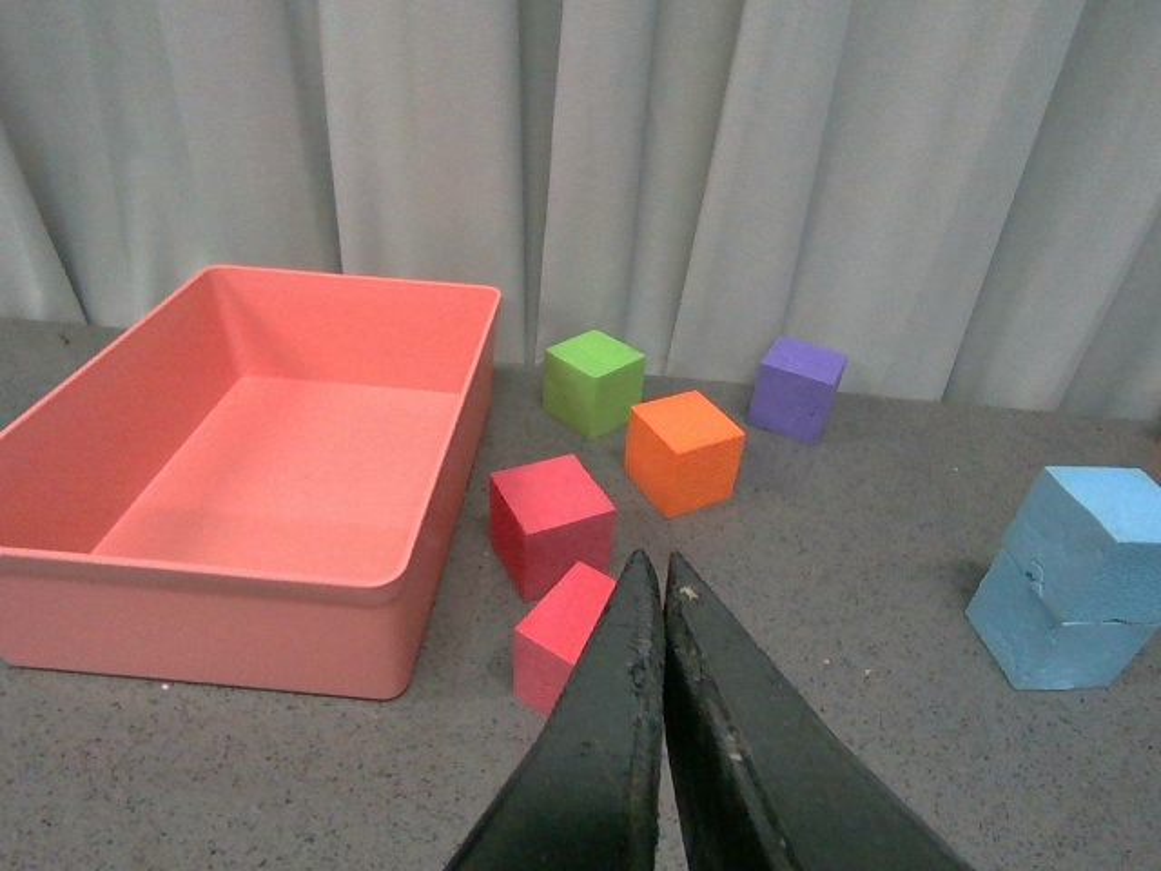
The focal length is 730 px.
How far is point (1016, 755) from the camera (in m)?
0.387
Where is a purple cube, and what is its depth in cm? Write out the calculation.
Location: (800, 372)
Edge pixels: (780, 433), (810, 343)
Size in pixels = √((810 - 780)² + (433 - 343)²) = 95 px
Real size ≈ 8.0 cm
Distance = focal length × real size / size in pixels = 730 × 8.0 / 95 = 61.5 cm
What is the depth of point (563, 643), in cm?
35.4
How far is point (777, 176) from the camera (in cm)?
57.3
